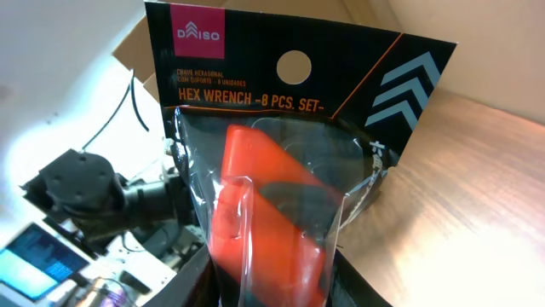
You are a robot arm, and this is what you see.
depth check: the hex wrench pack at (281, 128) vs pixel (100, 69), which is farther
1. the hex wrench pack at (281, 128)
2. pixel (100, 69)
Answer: 2
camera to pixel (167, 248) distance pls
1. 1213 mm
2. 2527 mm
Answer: 2
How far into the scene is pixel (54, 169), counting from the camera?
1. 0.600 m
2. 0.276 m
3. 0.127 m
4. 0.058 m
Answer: 2
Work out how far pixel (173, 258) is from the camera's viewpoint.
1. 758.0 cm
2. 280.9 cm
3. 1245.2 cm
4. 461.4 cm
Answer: 2
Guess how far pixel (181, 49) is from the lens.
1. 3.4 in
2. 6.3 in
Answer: 1
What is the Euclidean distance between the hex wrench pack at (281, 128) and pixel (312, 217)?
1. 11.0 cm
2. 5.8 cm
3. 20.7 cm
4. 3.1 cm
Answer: 4
